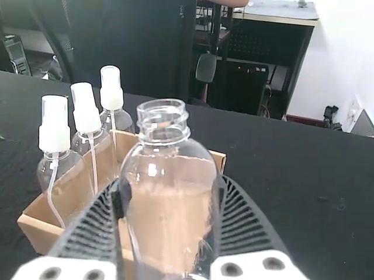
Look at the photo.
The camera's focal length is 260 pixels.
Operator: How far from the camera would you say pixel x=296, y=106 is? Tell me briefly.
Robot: Looks like 146.3 centimetres.
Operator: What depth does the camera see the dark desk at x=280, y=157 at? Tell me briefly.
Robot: It's 37.3 centimetres away.
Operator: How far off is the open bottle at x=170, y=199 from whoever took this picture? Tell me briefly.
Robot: Estimated at 10.8 centimetres.
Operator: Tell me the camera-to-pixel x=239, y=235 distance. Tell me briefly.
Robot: Pixel x=239, y=235 sits about 8.9 centimetres away.
